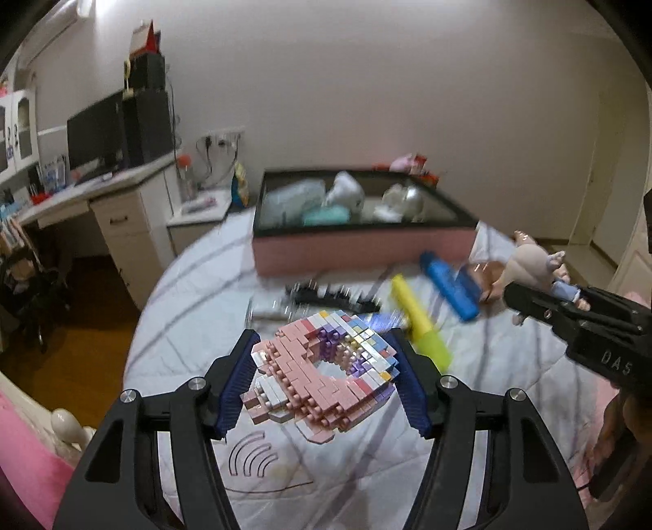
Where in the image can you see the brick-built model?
(322,367)

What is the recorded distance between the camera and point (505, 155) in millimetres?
1352

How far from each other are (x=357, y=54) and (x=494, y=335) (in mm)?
1434

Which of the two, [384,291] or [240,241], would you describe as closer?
[384,291]

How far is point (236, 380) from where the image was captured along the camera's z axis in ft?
0.27

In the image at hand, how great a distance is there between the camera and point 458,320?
8.53 inches

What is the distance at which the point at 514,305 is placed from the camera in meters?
0.13

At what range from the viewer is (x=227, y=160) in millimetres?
1238

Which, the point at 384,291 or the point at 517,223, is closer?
the point at 384,291

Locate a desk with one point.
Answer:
(102, 192)

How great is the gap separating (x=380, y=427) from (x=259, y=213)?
0.25 meters

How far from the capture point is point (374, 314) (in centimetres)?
21.0

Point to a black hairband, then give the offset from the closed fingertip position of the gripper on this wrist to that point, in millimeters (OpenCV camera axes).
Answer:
(330, 296), offset (10, -9, 102)

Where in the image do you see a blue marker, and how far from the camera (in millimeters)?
(448, 285), 243 millimeters

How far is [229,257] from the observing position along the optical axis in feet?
0.97

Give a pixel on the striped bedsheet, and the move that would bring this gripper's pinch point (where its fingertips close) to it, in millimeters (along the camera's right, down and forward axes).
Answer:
[489,367], offset (146, 50, 37)

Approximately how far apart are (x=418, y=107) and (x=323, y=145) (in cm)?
62.2

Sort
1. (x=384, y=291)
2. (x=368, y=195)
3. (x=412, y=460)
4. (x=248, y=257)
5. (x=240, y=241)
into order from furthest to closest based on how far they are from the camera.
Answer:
(x=368, y=195) → (x=240, y=241) → (x=248, y=257) → (x=384, y=291) → (x=412, y=460)

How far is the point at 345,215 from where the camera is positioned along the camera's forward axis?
31.5cm

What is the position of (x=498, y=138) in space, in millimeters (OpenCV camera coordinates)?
(1274, -931, 1271)

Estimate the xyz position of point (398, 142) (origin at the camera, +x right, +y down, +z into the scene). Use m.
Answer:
(0.461, -0.742, 1.297)

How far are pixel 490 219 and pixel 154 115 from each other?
235.5 centimetres

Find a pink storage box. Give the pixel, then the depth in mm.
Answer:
[363,249], 272 mm
